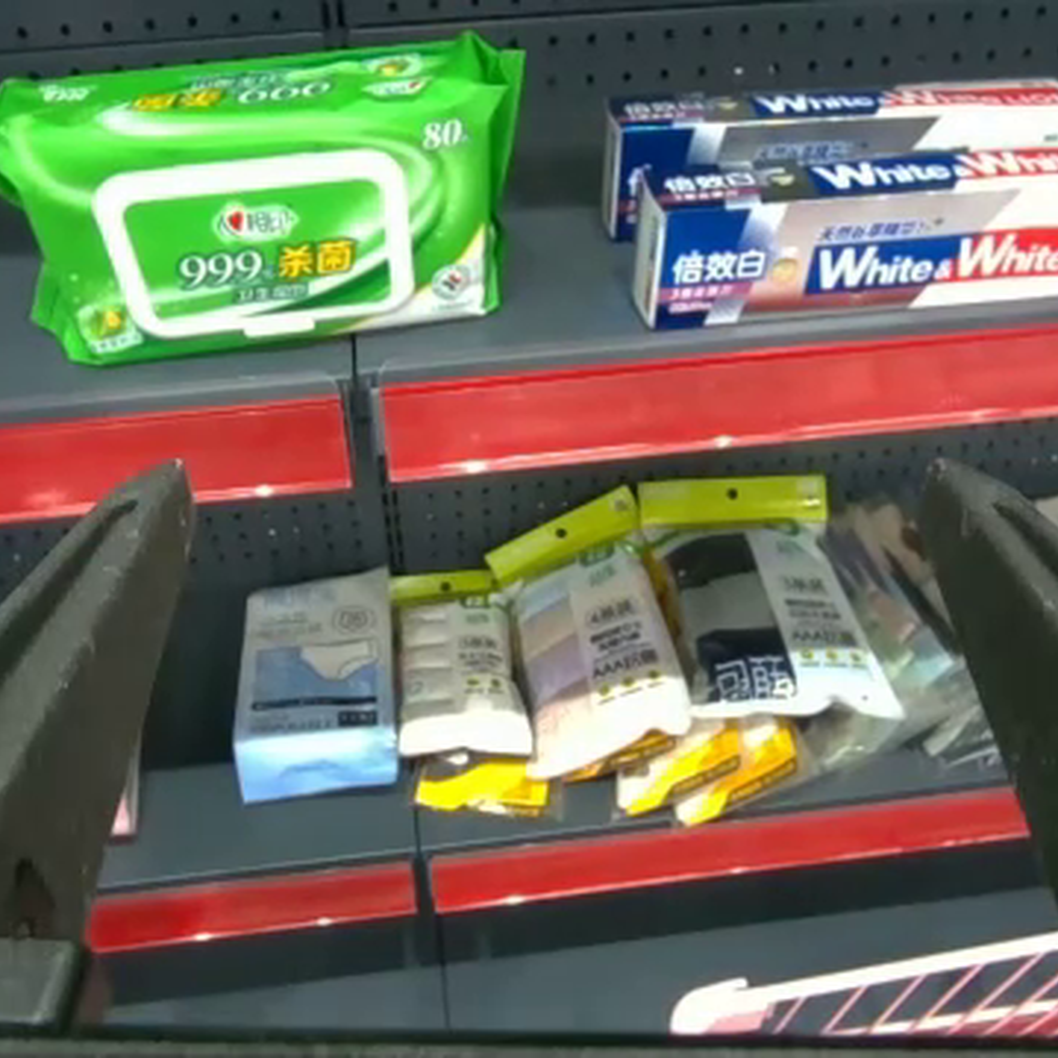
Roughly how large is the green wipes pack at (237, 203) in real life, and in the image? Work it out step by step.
True size ≈ 18.8 cm
Opposite edges: (29, 225), (503, 177)
Apparent size = sqrt((503 - 29)^2 + (225 - 177)^2) = 476 px
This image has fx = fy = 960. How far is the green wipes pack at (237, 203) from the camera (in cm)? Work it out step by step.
Distance = focal length * true size / apparent size = 960 * 18.8 / 476 = 37.9 cm
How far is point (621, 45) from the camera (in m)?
0.623
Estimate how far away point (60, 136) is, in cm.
34.9
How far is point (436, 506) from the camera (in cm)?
87.7
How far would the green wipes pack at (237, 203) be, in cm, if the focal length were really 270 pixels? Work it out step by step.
Distance = focal length * true size / apparent size = 270 * 18.8 / 476 = 10.7 cm
